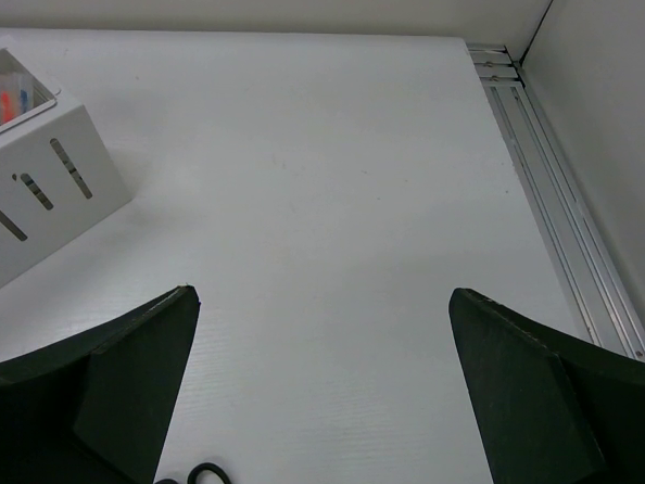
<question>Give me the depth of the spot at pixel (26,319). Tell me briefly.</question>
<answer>The spot at pixel (26,319) is at a depth of 35.8 centimetres.</answer>
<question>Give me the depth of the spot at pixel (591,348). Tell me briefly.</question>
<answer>The spot at pixel (591,348) is at a depth of 8.9 centimetres.</answer>
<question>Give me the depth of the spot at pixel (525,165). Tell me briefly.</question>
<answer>The spot at pixel (525,165) is at a depth of 52.2 centimetres.</answer>
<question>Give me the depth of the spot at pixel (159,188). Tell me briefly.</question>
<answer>The spot at pixel (159,188) is at a depth of 43.4 centimetres.</answer>
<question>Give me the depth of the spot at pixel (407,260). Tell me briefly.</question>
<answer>The spot at pixel (407,260) is at a depth of 41.9 centimetres.</answer>
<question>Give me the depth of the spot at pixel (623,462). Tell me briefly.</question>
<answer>The spot at pixel (623,462) is at a depth of 6.3 centimetres.</answer>
